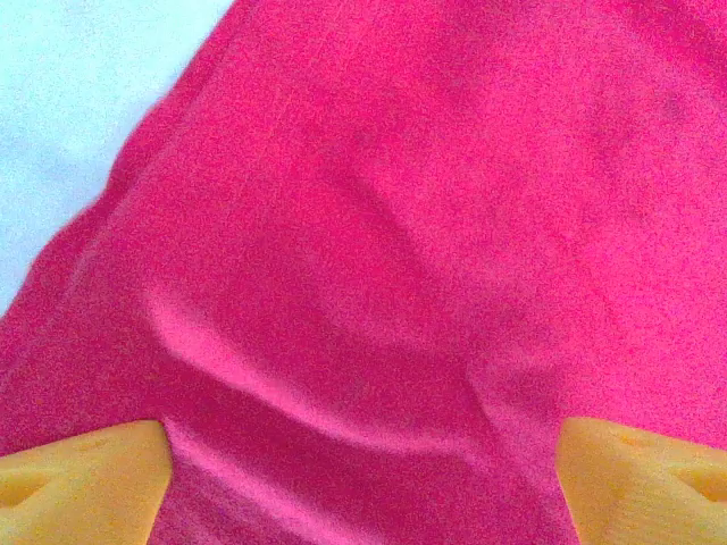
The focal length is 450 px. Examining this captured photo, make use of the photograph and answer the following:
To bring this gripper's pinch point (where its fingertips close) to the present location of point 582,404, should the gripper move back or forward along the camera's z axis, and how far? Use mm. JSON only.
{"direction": "forward", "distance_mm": 25}

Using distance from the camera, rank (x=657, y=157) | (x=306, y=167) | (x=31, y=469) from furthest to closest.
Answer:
(x=657, y=157), (x=306, y=167), (x=31, y=469)

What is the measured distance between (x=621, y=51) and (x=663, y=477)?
0.102 metres

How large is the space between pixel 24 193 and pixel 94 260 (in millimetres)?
18

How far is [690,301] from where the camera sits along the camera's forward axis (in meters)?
0.123

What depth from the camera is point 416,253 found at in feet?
0.339

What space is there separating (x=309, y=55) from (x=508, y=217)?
0.059 meters

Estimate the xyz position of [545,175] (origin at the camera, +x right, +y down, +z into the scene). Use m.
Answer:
(0.047, -0.024, 0.110)

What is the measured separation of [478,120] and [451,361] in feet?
0.190

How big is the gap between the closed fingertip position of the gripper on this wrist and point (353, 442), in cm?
1.1

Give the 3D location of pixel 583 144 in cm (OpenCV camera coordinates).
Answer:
(5.7, -3.3, 11.2)

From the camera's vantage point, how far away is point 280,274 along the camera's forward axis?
0.097 metres

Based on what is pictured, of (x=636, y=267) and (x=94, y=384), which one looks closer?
(x=94, y=384)

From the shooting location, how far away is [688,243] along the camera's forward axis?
12.1 centimetres

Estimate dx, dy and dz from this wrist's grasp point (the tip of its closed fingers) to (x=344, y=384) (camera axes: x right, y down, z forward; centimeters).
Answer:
(-0.4, -1.0, 1.0)

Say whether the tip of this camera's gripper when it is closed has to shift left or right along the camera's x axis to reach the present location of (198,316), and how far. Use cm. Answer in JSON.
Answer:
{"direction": "left", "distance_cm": 3.4}

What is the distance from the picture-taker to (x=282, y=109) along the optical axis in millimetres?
95

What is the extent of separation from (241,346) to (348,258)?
0.030 meters

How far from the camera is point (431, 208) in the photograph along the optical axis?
10.4 centimetres

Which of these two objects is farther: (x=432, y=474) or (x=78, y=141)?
(x=432, y=474)

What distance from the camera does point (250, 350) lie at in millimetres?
97

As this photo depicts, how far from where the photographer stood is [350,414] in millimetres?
103

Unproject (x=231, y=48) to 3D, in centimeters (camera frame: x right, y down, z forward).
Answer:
(-2.6, -4.6, 9.0)

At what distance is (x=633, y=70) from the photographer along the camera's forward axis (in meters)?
0.114

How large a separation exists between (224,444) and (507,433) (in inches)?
2.73

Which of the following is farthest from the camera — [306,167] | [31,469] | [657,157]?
[657,157]

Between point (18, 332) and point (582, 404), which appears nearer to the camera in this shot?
point (18, 332)
